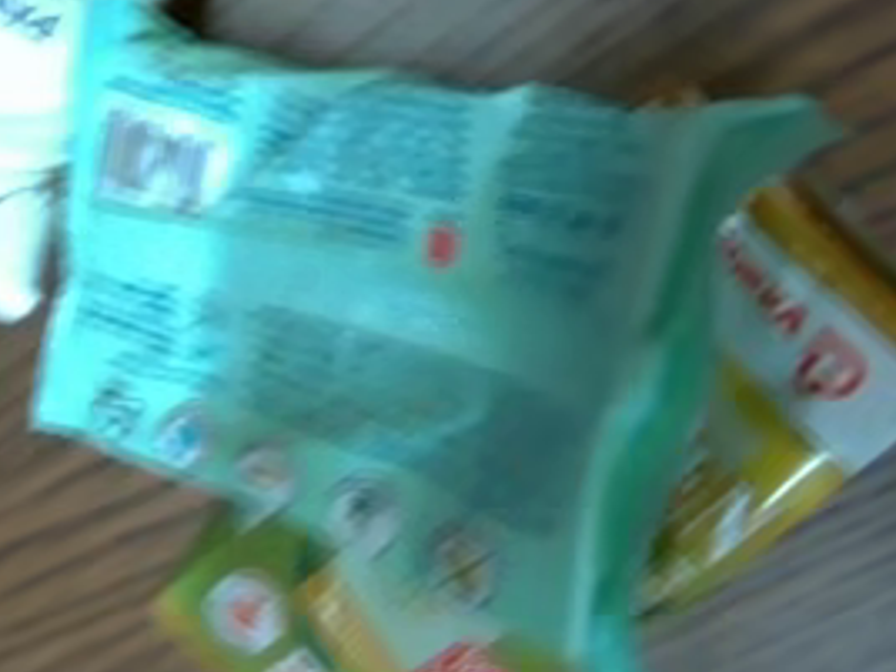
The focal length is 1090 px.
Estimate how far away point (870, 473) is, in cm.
20.5
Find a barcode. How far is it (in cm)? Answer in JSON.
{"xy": [162, 145], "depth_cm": 18.2}
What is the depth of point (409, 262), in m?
0.160
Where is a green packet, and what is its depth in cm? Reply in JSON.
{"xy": [259, 610], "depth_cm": 19.2}
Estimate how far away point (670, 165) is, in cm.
13.6
